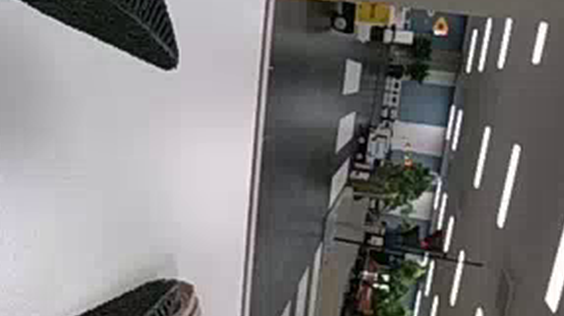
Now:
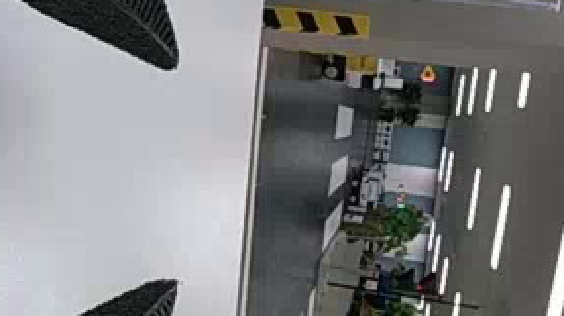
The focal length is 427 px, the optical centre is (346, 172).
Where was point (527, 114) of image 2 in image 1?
[542, 71]
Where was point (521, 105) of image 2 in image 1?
[536, 60]
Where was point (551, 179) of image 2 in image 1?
[563, 138]
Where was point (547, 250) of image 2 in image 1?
[555, 209]
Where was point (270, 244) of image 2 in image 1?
[277, 199]
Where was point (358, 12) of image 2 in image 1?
out of view
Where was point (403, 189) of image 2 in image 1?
[410, 147]
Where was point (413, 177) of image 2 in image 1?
[420, 135]
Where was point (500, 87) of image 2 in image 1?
[514, 40]
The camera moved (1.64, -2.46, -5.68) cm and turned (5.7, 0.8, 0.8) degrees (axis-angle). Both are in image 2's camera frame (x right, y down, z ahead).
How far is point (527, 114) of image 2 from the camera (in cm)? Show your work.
In image 1: (542, 71)
Lens distortion: small
With the camera's turn undone = (542, 71) rotated by (-5.7, -0.8, -0.8) degrees = (530, 113)
Shift in x = 530 - 527 = 3 px, too small to triangulate
Depth by eye ≈ 584.9 cm
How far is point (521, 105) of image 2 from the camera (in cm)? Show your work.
In image 1: (536, 60)
Lens distortion: small
With the camera's turn undone = (536, 60) rotated by (-5.7, -0.8, -0.8) degrees = (524, 102)
Shift in x = 524 - 521 = 3 px, too small to triangulate
Depth by eye ≈ 618.1 cm
